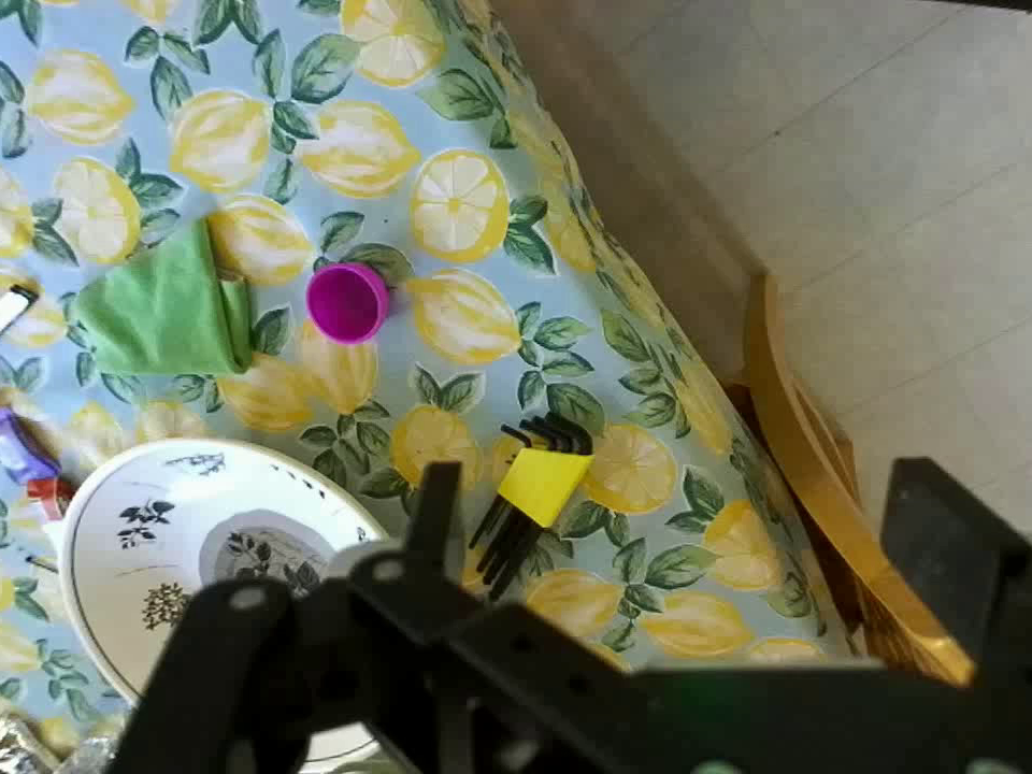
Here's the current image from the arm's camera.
Query: Which border of the image, right or left, is farther from the green cloth at pixel [161, 313]?
Result: right
Query: After spinning the image a full circle, would the lemon-print cloth at pixel [66, 125] lie left or right of centre?
Result: left
Query: To look directly at the white bowl at pixel [199, 512], should a person sharing the camera's viewpoint turn left or right?
Result: left
